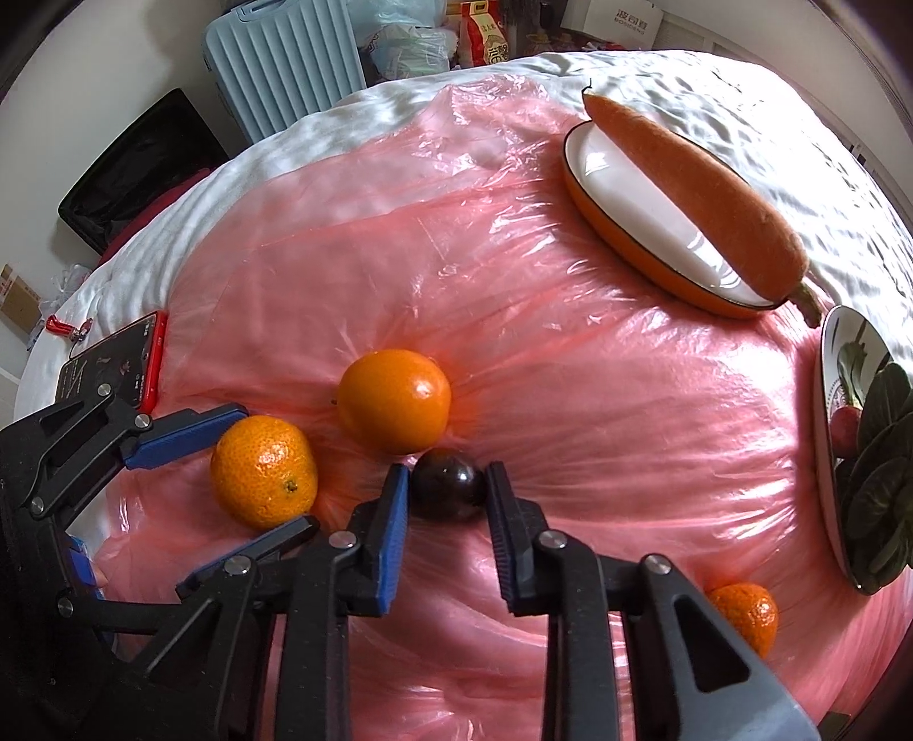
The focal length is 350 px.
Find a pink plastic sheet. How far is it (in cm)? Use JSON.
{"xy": [654, 423], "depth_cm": 11.6}
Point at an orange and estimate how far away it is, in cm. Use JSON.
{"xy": [261, 467], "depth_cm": 10.4}
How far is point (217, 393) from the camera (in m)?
0.14
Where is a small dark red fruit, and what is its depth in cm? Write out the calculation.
Position in the image: (448, 482)
Endpoints: (444, 521), (451, 448)
Apparent size = sqrt((451 - 444)**2 + (521 - 448)**2) = 73 px
Real size ~ 2.5 cm
Depth = focal length * real size / apparent size = 350 * 2.5 / 73 = 12.0 cm
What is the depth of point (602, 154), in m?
0.18
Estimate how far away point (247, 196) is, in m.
0.17
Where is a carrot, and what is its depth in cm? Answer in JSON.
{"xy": [692, 186], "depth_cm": 13.5}
